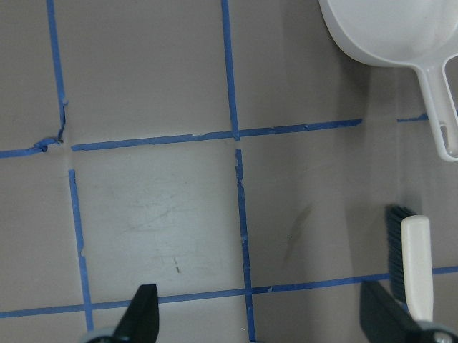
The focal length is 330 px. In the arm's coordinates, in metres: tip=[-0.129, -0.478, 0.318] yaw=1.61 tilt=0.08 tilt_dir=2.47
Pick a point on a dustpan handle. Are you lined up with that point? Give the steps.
Dustpan handle: at (439, 103)
Where the gripper would land: (229, 200)
Error right in the image ≈ 0.259 m
Error up in the image ≈ 0.125 m
Image right, in the arm's axes = (cos(yaw), sin(yaw)) = (cos(1.61), sin(1.61)) = (-0.039, 0.999)
Image up, in the arm's axes = (-sin(yaw), cos(yaw)) = (-0.999, -0.039)
Move = error right × image right + error up × image up = 0.259 × (-0.039, 0.999) + 0.125 × (-0.999, -0.039) = (-0.135, 0.254) m
Target = tip + move = (-0.129, -0.478) + (-0.135, 0.254) = (-0.264, -0.224) m
Distance to move = √((-0.135)² + 0.254²) = 0.288 m
Lined up (within 0.02 m)? 0.288 ≥ 0.02, so no
